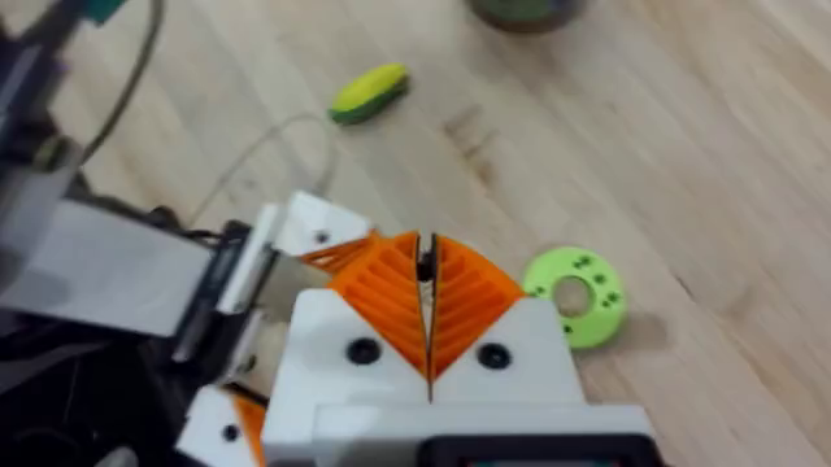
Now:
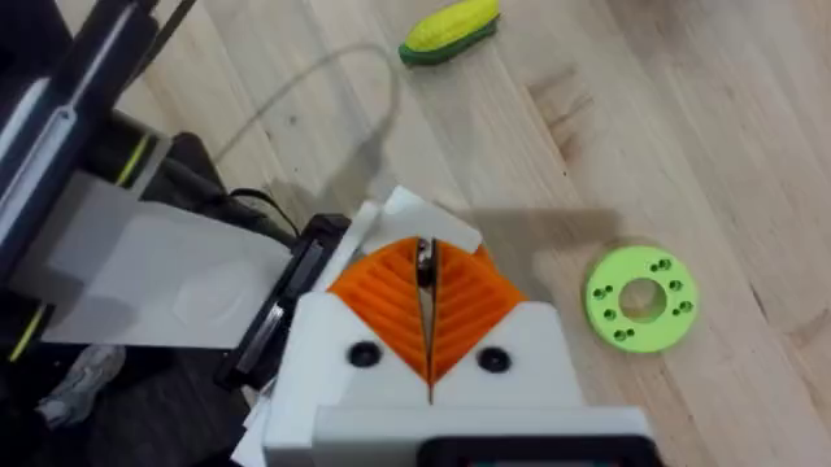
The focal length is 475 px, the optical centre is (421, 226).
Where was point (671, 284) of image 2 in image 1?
[597, 278]
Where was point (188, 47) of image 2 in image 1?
[162, 138]
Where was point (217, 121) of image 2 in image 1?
[186, 194]
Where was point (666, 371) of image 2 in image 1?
[609, 362]
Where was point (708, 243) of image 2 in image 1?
[623, 237]
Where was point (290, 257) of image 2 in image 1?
[207, 253]
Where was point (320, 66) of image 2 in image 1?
[267, 138]
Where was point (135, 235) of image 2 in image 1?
[61, 216]
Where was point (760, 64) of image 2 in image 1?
[633, 81]
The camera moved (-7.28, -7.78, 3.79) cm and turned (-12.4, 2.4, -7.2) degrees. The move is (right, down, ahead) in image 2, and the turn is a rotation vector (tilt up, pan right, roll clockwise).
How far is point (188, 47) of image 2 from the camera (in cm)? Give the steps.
Match in image 1: (162, 138)
Lens distortion: small
Without the rotation = (162, 138) rotated by (12.4, -2.4, 7.2) degrees = (136, -16)
Disparity in y = -16 - 47 = -63 px
Pixels from centre = -16 - 226 = -242 px
Depth = (focal length * move down - pixels from centre * move ahead) / disparity = (475 * (-7.78) - (-242) * 3.79) / (-63) = (-3695.5 - (-917.18)) / (-63) = -2778.32 / (-63) = 44.1 cm
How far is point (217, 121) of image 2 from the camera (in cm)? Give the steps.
Match in image 1: (186, 194)
Lens distortion: small
Without the rotation = (186, 194) rotated by (12.4, -2.4, 7.2) degrees = (162, 53)
Disparity in y = 53 - 121 = -68 px
Pixels from centre = 53 - 226 = -173 px
Depth = (focal length * move down - pixels from centre * move ahead) / disparity = (475 * (-7.78) - (-173) * 3.79) / (-68) = (-3695.5 - (-655.67)) / (-68) = -3039.83 / (-68) = 44.7 cm
